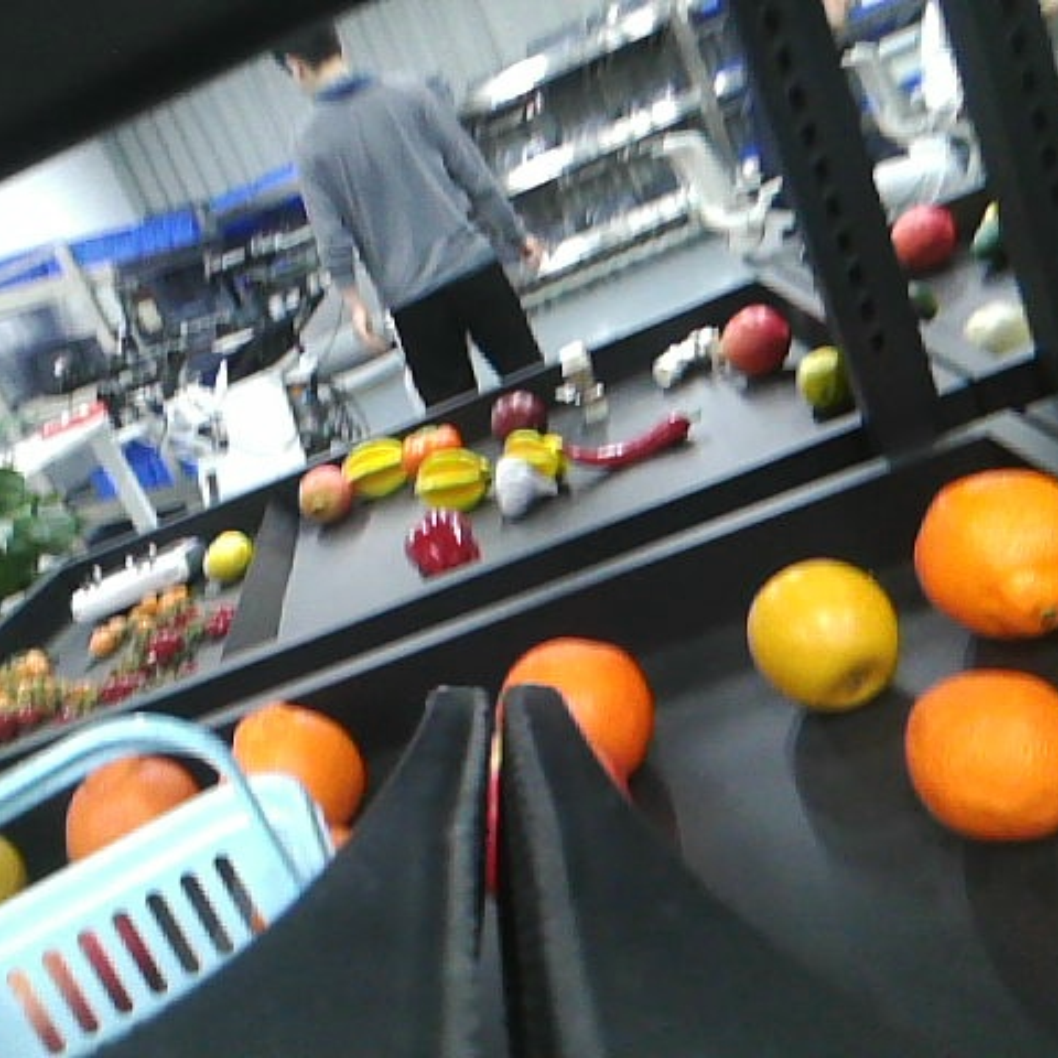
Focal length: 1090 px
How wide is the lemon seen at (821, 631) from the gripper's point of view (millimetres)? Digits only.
87
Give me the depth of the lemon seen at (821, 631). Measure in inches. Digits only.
23.9
